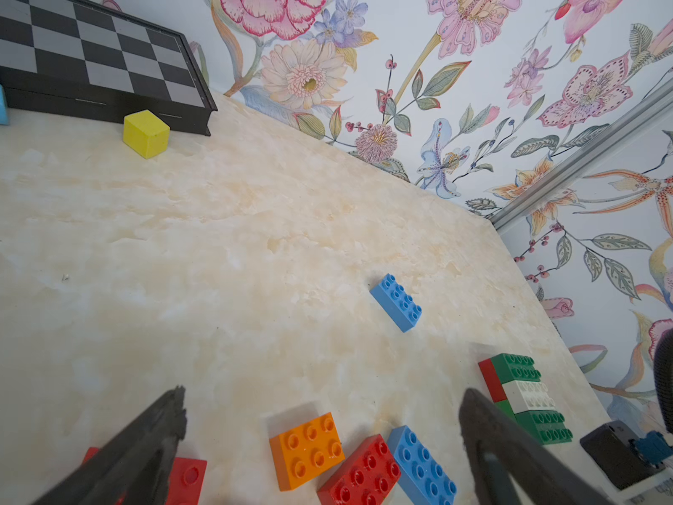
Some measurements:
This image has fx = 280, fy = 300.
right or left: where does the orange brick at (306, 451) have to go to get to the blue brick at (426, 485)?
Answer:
right
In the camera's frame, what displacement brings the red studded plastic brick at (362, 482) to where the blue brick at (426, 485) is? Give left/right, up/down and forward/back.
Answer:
0.057 m to the right / 0.021 m down / 0.025 m forward
